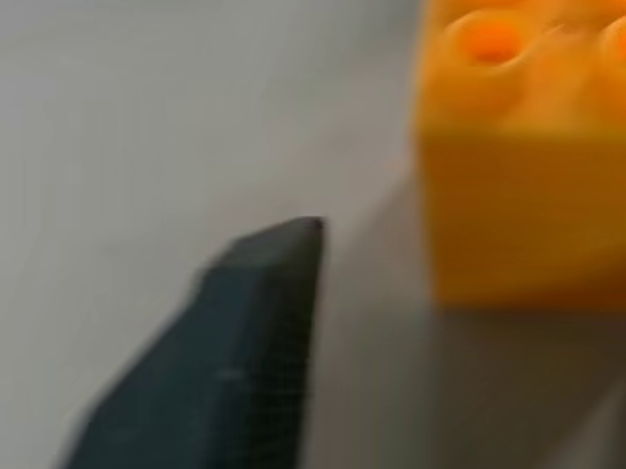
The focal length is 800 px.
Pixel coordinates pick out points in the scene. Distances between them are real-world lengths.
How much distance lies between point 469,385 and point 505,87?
0.125 feet

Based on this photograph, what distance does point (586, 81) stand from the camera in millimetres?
79

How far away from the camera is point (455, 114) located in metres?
0.078

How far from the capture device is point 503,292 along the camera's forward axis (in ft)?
0.323

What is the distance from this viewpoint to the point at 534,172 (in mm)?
79

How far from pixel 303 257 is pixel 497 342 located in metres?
0.026

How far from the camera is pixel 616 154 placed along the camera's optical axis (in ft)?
0.245

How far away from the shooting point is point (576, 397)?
3.63 inches

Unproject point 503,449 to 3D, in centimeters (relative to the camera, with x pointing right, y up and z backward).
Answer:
(2.2, -2.5, -9.1)

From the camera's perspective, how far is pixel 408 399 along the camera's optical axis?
0.096 meters

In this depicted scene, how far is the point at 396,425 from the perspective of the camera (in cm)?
9.5

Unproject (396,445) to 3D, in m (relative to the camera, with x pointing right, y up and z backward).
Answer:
(0.010, -0.025, -0.093)

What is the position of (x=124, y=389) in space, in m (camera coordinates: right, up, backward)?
(-0.016, -0.013, -0.071)

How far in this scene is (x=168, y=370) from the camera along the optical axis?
0.236ft

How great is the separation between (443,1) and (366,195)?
0.105ft
